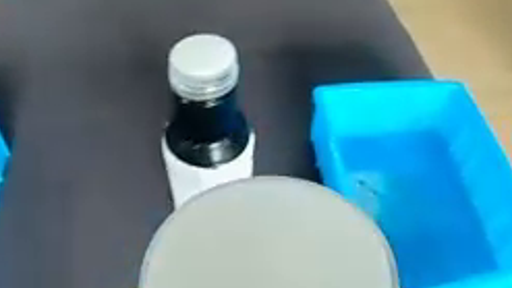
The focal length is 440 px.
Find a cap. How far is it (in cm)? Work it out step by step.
Position in the image: (202, 63)
Edges: (168, 68), (239, 68)
Span in the image = 239 - 168 = 71 px
Actual span ~ 4.1 cm
Distance from the camera = focal length * actual span / span in the image = 440 * 4.1 / 71 = 25.4 cm
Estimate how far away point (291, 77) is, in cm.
54.4
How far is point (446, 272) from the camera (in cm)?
37.3
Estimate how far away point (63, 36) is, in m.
0.562
